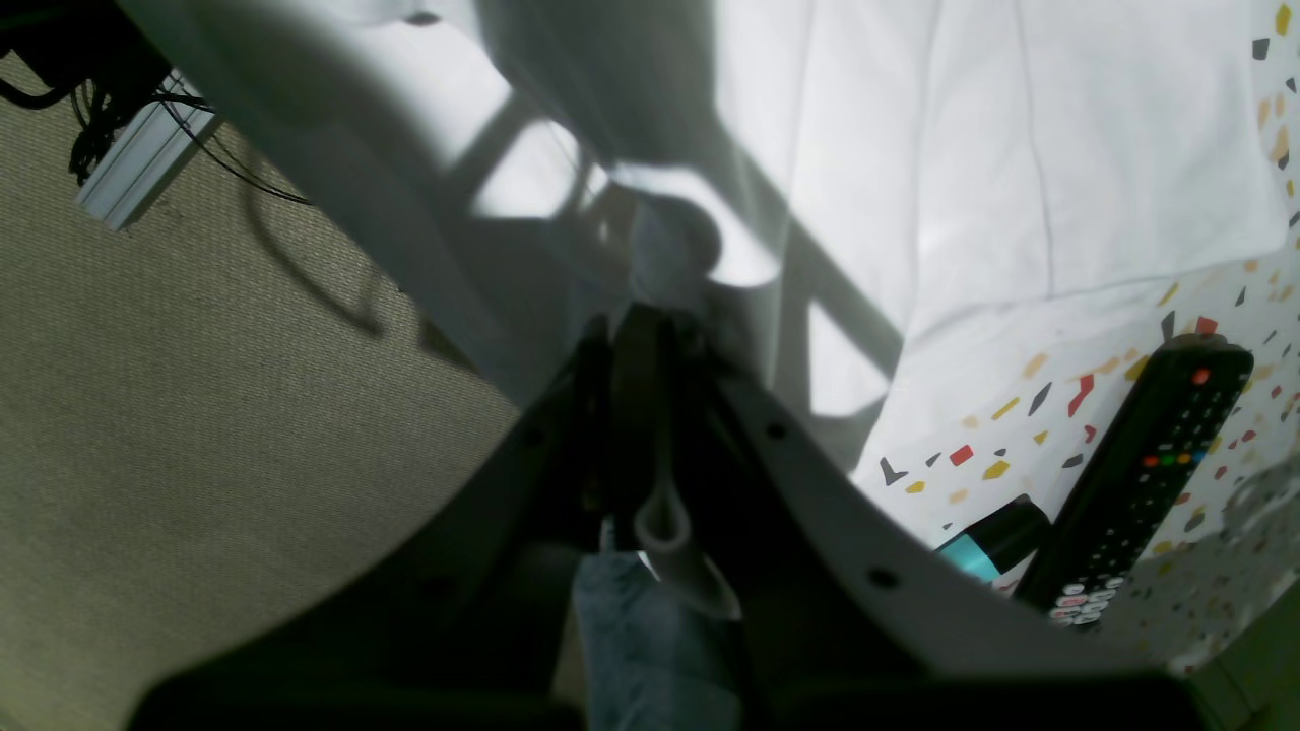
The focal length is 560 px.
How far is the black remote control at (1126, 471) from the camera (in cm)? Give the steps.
True span ~ 4.4 cm
Edges: (1096, 451), (1174, 502)
Apparent span = sqrt((1174 - 1096)**2 + (502 - 451)**2) = 93 px
Distance = focal length * true span / apparent span = 560 * 4.4 / 93 = 26.5 cm
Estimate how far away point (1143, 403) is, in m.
0.241
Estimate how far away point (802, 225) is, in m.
0.164
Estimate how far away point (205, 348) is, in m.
0.796
